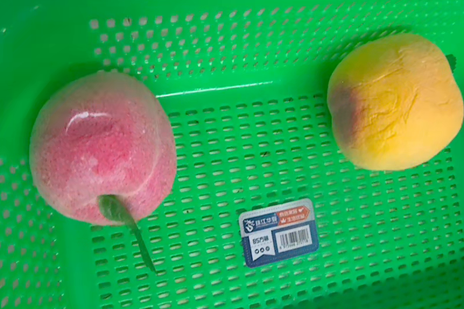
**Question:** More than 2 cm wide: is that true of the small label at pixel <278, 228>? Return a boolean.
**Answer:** True

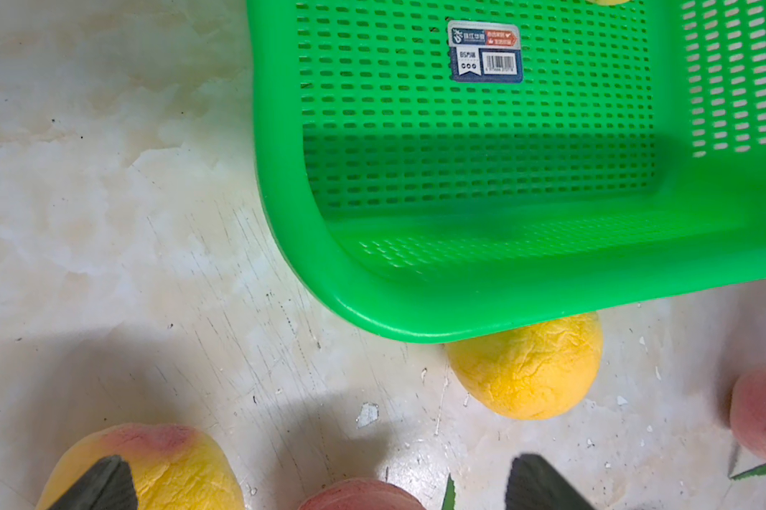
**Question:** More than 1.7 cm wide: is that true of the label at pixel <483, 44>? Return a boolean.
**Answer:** True

